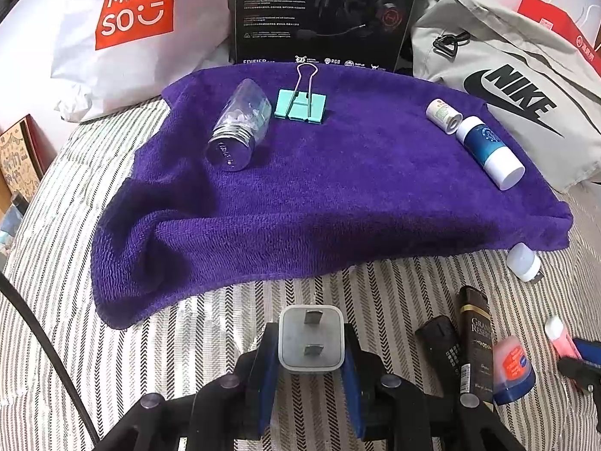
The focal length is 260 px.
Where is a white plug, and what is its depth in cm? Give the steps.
Position in the image: (311, 339)
Edges: (278, 339), (344, 339)
Apparent size = 344 - 278 = 66 px
Physical size: about 2.6 cm
Depth = focal length * physical size / apparent size = 260 * 2.6 / 66 = 10.2 cm
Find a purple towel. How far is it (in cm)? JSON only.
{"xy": [313, 189], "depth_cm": 16.6}
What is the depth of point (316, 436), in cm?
10.4
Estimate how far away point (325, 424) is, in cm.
10.7
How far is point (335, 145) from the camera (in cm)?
19.1
